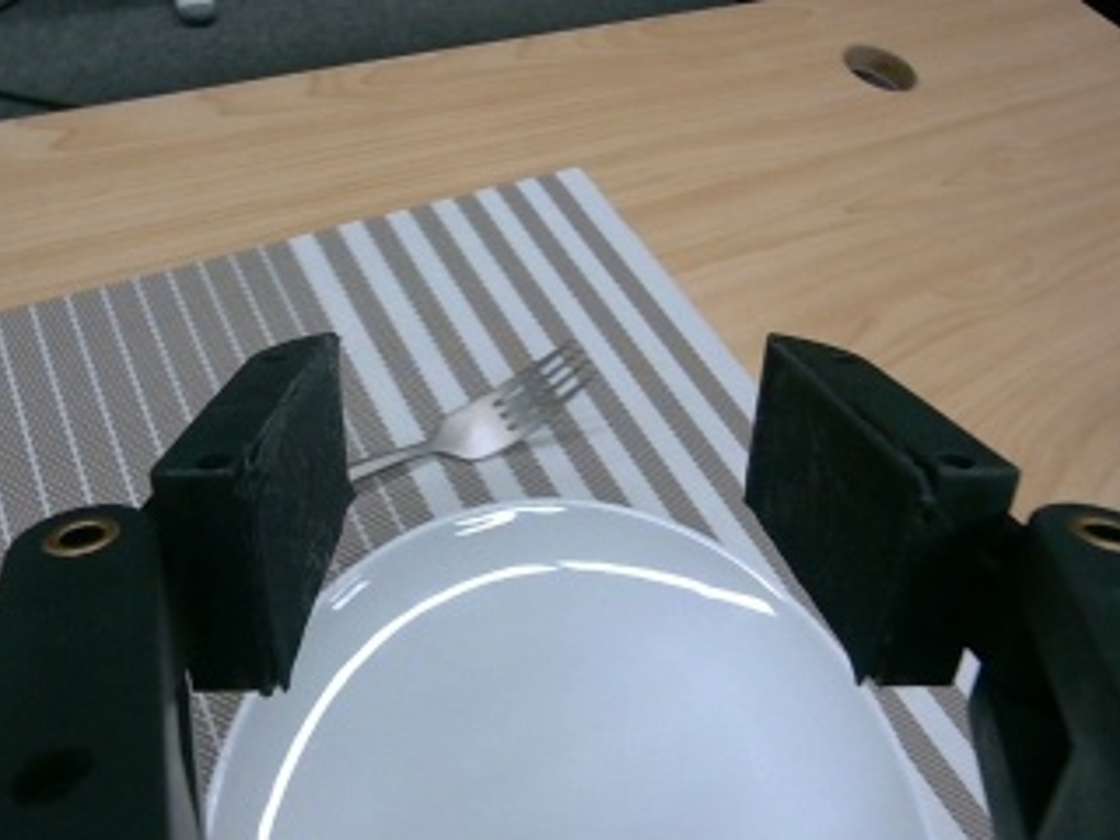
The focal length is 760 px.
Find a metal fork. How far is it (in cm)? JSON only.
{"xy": [505, 414], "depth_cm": 29.0}
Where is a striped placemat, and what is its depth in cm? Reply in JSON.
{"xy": [47, 393], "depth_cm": 27.1}
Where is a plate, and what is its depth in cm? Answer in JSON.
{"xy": [565, 680], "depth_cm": 24.3}
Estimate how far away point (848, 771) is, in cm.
22.9
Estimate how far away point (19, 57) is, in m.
1.39
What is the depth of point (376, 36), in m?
1.57
